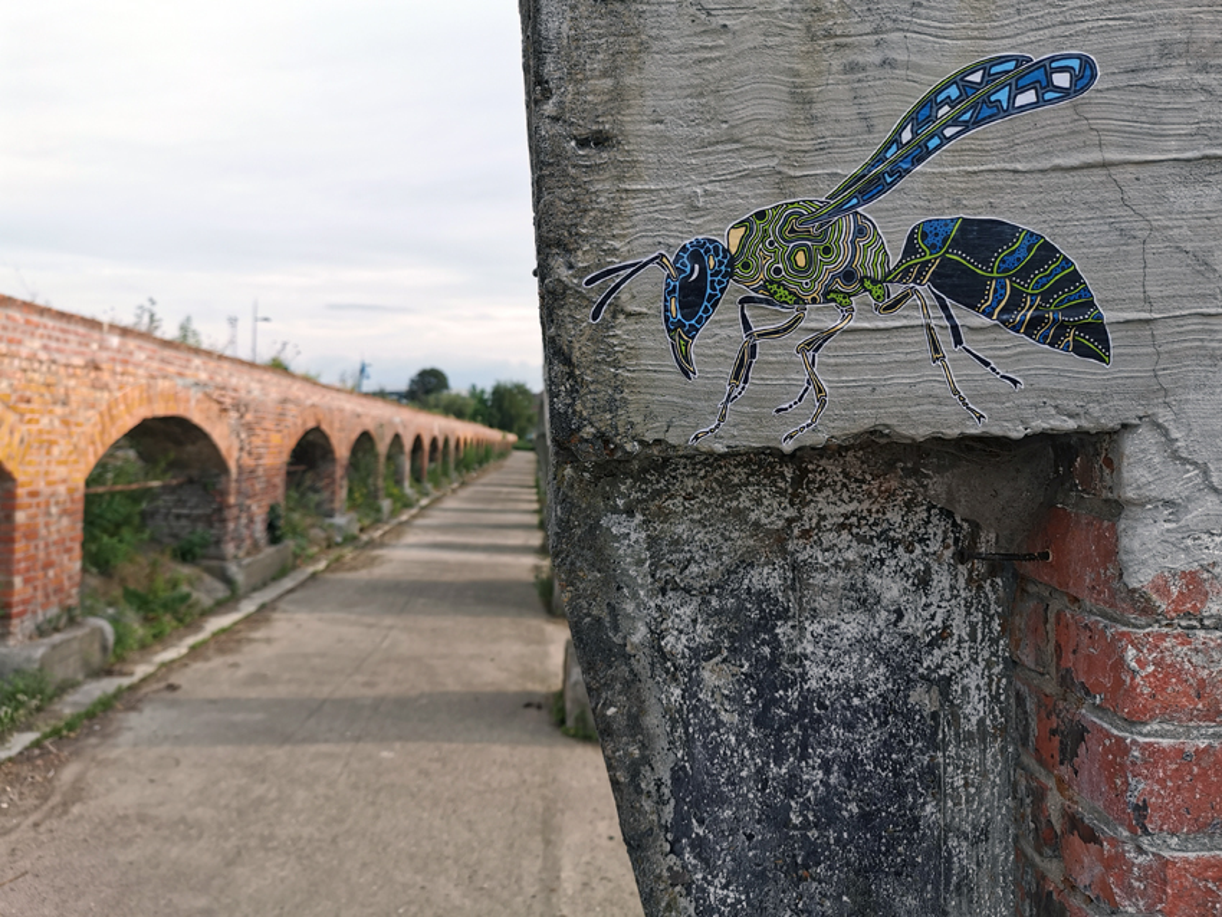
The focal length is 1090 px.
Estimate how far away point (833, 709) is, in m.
0.739
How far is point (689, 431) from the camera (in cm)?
67.4
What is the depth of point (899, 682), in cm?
74.1
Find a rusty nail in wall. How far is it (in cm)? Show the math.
Position in the image: (1001, 556)
Opposite edges: (955, 556), (1051, 555)
Apparent size = √((1051 − 955)² + (556 − 555)²) = 96 px
Real size ≈ 6.6 cm
Distance = focal length × real size ÷ apparent size = 1090 × 6.6 ÷ 96 = 74.9 cm
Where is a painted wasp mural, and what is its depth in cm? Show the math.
Position in the image: (861, 259)
Opposite edges: (590, 319), (1094, 78)
Apparent size = √((1094 − 590)² + (319 − 78)²) = 559 px
Real size ≈ 34.0 cm
Distance = focal length × real size ÷ apparent size = 1090 × 34.0 ÷ 559 = 66.3 cm
